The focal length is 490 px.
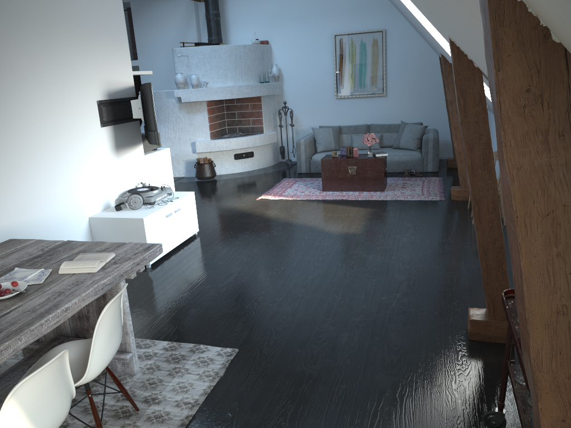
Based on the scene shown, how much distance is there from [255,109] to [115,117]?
183 inches

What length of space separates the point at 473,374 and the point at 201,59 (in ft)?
24.5

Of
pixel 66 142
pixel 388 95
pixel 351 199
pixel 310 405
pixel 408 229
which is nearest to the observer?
pixel 310 405

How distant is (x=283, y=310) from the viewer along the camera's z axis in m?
3.73

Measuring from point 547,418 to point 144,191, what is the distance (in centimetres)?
472

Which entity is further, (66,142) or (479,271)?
(66,142)

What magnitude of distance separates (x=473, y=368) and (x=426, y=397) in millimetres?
415

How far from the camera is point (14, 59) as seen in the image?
3.92 metres

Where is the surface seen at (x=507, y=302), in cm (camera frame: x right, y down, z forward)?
(95, 38, 212)

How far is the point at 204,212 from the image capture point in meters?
6.68

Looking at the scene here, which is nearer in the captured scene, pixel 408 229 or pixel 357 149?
pixel 408 229

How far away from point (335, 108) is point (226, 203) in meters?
3.69

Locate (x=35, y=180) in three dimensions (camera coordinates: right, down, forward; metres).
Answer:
(-2.10, -0.28, 4.16)

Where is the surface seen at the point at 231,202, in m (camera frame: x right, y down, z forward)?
(-0.78, -0.16, 7.12)

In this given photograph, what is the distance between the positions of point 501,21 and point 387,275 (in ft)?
11.8

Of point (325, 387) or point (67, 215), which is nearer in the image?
point (325, 387)

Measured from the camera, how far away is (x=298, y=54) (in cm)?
957

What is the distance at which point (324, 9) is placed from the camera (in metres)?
9.21

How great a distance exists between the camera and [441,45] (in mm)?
4684

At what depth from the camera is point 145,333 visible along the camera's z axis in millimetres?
3529

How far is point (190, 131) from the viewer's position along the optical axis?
9.12m

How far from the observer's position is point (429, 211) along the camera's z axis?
603cm

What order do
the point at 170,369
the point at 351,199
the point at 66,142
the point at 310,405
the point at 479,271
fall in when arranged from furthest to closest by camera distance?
the point at 351,199 → the point at 66,142 → the point at 479,271 → the point at 170,369 → the point at 310,405
